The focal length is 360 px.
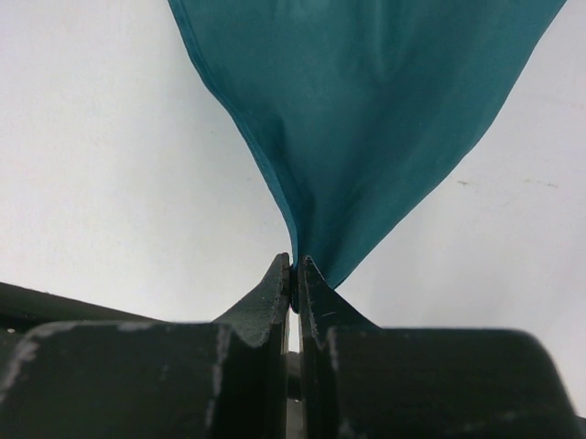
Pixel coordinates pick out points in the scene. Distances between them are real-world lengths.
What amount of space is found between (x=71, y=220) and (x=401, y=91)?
277 mm

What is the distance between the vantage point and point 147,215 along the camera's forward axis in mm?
294

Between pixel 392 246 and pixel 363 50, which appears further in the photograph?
pixel 392 246

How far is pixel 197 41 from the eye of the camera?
10.34 inches

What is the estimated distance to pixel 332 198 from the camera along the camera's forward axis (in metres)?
0.25

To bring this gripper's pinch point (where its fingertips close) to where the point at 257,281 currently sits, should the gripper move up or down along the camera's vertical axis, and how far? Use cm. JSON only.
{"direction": "down", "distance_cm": 3.5}

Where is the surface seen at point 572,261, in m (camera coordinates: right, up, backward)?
(0.222, -0.034, -0.285)

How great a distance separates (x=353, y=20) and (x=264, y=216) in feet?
0.50

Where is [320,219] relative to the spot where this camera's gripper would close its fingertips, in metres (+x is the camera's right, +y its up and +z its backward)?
(0.018, 0.017, -0.090)

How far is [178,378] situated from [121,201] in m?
0.29

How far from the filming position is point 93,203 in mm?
295

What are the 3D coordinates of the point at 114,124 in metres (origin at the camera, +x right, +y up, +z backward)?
(-0.141, 0.074, -0.283)

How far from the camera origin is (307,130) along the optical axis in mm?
251

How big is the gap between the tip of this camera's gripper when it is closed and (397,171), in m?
0.13

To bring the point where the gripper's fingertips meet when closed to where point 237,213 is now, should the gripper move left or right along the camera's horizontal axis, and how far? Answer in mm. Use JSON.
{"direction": "left", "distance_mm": 45}

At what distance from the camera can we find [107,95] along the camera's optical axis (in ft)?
0.92

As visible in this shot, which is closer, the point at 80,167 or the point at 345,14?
the point at 345,14

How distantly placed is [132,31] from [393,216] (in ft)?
0.78

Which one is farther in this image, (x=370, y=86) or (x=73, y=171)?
(x=73, y=171)

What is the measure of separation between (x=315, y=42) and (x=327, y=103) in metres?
0.04

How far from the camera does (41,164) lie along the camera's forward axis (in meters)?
0.29

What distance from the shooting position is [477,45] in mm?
228

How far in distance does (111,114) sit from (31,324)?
198mm

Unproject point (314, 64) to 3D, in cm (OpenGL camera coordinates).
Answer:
(1.4, 10.6, -24.7)

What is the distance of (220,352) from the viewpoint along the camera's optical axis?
0.113 ft
